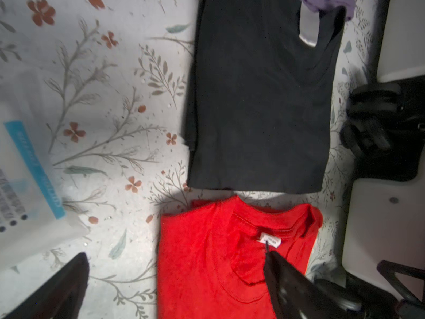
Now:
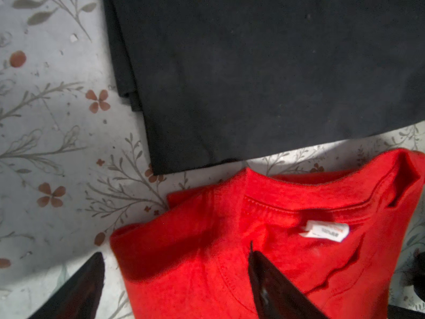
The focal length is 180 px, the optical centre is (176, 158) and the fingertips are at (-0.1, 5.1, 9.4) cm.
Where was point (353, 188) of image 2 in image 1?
[284, 220]
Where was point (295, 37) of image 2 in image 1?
[267, 135]
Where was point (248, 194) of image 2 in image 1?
[235, 210]
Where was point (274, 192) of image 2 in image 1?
[247, 212]
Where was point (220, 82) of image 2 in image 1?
[233, 148]
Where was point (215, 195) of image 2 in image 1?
[220, 205]
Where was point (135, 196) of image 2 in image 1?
[174, 197]
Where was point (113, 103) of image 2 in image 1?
[177, 142]
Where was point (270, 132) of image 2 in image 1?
[249, 178]
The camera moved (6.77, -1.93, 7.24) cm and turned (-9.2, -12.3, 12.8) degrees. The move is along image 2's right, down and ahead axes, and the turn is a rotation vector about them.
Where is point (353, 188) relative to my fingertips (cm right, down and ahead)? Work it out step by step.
Same point in image 1: (284, 220)
Lens distortion: small, but non-square pixels can throw off triangulation
Depth by eye ≈ 13.3 cm
Right of the camera = (x - centre x) * depth / focal length = (353 - 176) * 13.3 / 180 = 13.1 cm
Down from the camera = (y - centre y) * depth / focal length = (188 - 158) * 13.3 / 180 = 2.2 cm
Offset = (right, down, depth) - fingertips = (13.1, 2.2, 13.3) - (-0.1, 5.1, 9.4) = (13.2, -2.9, 3.9) cm
If I closed now, would that point be between the fingertips? no
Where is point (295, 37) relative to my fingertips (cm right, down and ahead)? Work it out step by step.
Same point in image 1: (267, 135)
Lens distortion: small, but non-square pixels can throw off triangulation
Depth by eye ≈ 10.1 cm
Right of the camera ≈ 6.7 cm
Down from the camera ≈ -6.4 cm
Offset = (right, down, depth) - fingertips = (6.7, -6.4, 10.1) - (-0.1, 5.1, 9.4) = (6.8, -11.5, 0.7) cm
If I closed now, would that point be between the fingertips? no
